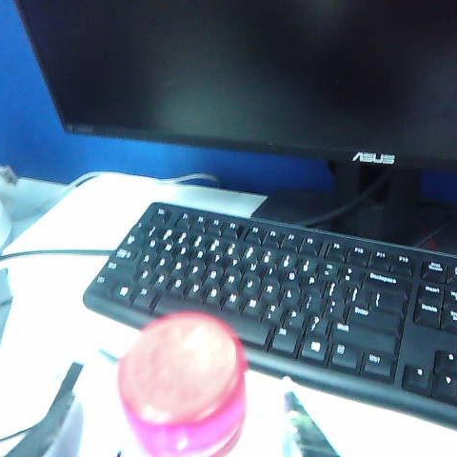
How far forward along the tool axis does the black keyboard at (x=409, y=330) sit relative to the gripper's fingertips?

Approximately 19.0 centimetres.

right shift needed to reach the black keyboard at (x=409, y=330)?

yes

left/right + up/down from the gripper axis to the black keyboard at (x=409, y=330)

15.3 centimetres to the right, 16.7 centimetres down.

